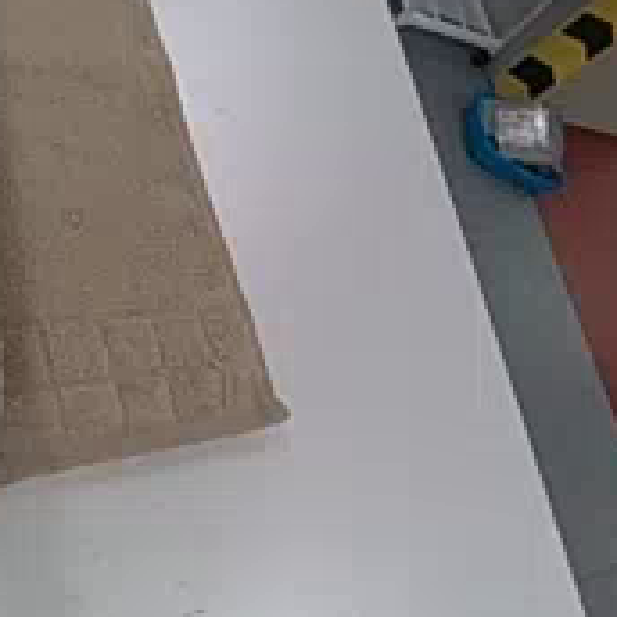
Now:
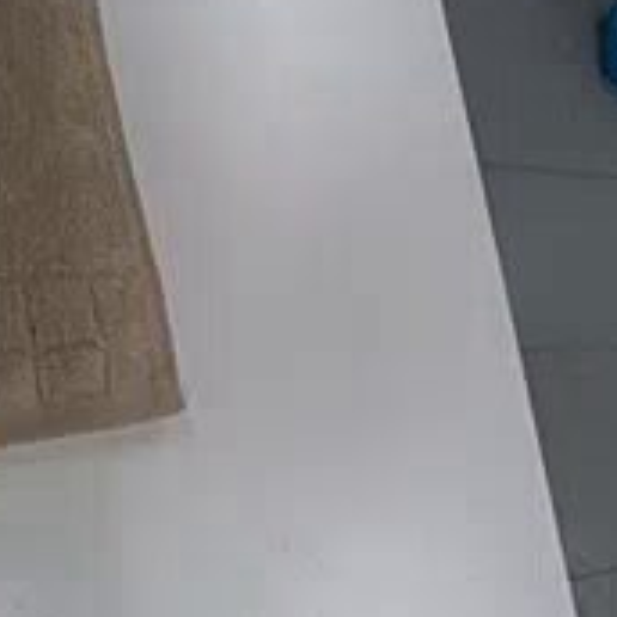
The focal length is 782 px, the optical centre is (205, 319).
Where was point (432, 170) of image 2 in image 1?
[430, 227]
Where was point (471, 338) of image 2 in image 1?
[475, 362]
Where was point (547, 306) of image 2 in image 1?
hidden
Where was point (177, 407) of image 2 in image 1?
[276, 418]
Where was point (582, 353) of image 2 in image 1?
hidden
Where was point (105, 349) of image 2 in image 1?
[218, 371]
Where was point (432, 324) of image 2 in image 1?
[446, 351]
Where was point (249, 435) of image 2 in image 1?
[330, 441]
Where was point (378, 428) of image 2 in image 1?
[420, 435]
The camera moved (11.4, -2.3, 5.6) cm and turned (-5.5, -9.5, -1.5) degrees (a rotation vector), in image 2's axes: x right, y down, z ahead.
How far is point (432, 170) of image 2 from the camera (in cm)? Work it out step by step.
Same point in image 1: (430, 227)
Lens distortion: small
With the camera's turn undone = (430, 227) rotated by (5.5, 9.5, 1.5) degrees = (588, 149)
Parallax in x = 588 - 432 = 156 px
Pixels from centre = 588 - 205 = 383 px
Depth = (focal length * move right - pixels from centre * move ahead) / parallax = (782 * 11.4 - 383 * 5.6) / 156 = (8914.8 - 2144.8) / 156 = 6770 / 156 = 43.4 cm
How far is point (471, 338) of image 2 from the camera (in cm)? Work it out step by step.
Same point in image 1: (475, 362)
Lens distortion: small
With the camera's turn undone = (475, 362) rotated by (5.5, 9.5, 1.5) degrees = (630, 296)
Parallax in x = 630 - 471 = 159 px
Pixels from centre = 630 - 205 = 425 px
Depth = (focal length * move right - pixels from centre * move ahead) / parallax = (782 * 11.4 - 425 * 5.6) / 159 = (8914.8 - 2380) / 159 = 6534.8 / 159 = 41.1 cm
